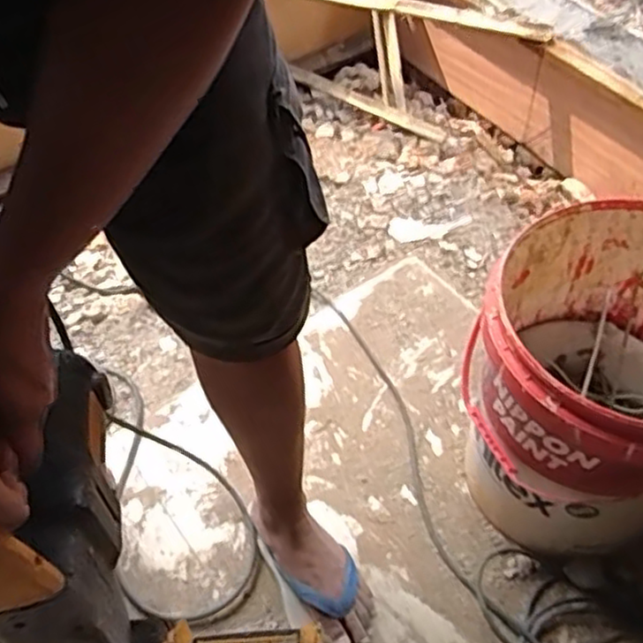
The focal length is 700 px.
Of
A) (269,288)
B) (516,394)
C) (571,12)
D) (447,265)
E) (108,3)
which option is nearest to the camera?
(108,3)

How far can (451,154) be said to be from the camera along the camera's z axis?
5.121ft

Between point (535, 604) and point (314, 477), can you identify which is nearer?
point (535, 604)

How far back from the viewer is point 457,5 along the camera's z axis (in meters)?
1.452

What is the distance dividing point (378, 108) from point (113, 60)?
1394 mm

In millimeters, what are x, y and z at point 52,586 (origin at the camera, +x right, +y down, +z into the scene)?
(-165, 163, 421)

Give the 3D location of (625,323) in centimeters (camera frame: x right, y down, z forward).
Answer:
(40.6, 0.5, 93.5)

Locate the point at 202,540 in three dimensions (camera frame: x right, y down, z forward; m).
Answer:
(-0.167, 0.309, 0.969)

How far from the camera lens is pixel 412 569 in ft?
3.043

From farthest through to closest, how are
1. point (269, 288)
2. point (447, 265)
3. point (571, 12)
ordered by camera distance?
point (571, 12), point (447, 265), point (269, 288)

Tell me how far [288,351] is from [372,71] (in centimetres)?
119.6

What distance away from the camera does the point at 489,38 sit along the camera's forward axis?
1.539 metres

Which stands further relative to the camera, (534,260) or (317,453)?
(317,453)

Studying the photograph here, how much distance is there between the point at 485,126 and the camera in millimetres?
1651

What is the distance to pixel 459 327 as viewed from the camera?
47.05 inches

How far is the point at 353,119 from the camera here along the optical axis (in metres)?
1.631

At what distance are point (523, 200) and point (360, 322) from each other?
481mm

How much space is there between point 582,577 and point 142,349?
78.4cm

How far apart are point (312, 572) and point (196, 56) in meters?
0.678

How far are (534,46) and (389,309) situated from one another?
0.611 meters

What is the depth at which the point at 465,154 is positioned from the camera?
155.7 cm

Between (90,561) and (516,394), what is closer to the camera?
(90,561)

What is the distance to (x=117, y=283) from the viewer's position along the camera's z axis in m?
1.318
